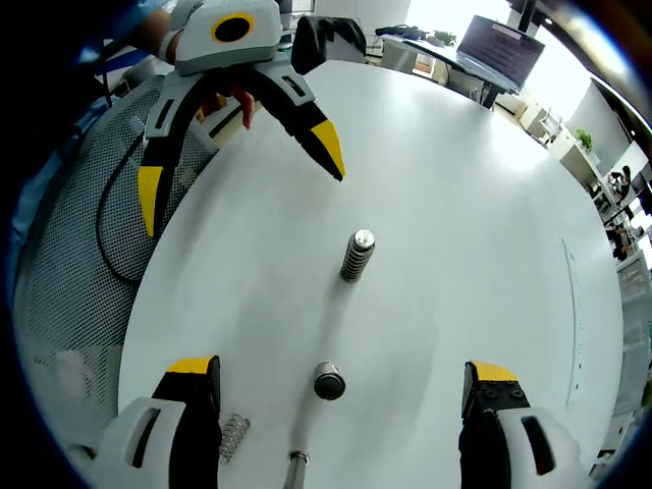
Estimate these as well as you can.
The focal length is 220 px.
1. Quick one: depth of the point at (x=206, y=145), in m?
0.222 m
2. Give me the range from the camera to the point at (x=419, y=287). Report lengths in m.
0.174 m
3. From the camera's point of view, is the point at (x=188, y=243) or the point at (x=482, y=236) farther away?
the point at (x=482, y=236)
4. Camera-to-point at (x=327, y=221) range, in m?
0.193 m
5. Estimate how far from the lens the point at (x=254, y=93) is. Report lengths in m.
0.136 m
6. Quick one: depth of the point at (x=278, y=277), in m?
0.169 m
